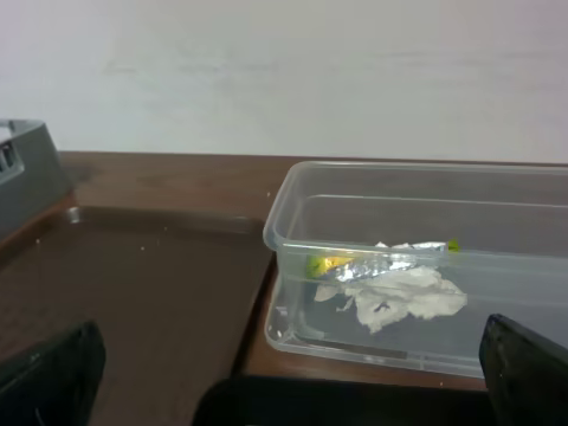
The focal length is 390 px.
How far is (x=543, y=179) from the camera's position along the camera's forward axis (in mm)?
310

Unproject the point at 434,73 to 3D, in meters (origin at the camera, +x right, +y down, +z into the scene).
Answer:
(0.198, -0.183, 0.501)

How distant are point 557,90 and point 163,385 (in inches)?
21.87

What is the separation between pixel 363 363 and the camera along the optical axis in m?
0.278

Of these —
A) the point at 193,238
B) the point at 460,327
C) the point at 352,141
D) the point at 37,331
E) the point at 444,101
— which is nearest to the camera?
the point at 460,327

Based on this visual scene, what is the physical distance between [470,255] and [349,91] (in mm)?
358

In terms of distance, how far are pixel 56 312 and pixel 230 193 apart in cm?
24.8

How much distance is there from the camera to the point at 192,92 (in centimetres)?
58.4

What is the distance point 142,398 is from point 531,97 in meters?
0.551

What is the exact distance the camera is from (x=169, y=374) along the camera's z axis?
0.924 ft

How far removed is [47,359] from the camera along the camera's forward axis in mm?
79

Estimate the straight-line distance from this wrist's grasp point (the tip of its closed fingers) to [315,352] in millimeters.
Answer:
205

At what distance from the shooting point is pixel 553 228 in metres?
0.332

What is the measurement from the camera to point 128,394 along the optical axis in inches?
10.60

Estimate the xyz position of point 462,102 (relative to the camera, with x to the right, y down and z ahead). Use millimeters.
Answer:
(239, -149, 512)

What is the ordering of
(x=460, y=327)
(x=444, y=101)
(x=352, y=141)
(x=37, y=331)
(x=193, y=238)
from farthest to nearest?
(x=352, y=141) > (x=444, y=101) > (x=193, y=238) > (x=37, y=331) > (x=460, y=327)

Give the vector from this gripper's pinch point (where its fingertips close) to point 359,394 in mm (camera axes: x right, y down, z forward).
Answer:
(45, 73, 133)

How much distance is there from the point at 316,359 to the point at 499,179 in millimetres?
208

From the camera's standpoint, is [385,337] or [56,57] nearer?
[385,337]

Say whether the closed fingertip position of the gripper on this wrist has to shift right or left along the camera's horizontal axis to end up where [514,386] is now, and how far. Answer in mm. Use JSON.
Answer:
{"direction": "right", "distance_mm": 47}

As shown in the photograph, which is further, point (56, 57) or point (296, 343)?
point (56, 57)

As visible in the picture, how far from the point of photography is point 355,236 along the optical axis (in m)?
0.357

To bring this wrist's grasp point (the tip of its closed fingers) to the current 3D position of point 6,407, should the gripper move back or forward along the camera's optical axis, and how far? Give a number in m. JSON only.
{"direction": "back", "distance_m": 0.026}

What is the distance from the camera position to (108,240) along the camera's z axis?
0.441 meters

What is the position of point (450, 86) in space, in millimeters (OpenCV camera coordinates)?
(220, -167, 505)

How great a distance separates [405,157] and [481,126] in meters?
0.108

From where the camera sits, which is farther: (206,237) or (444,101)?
(444,101)
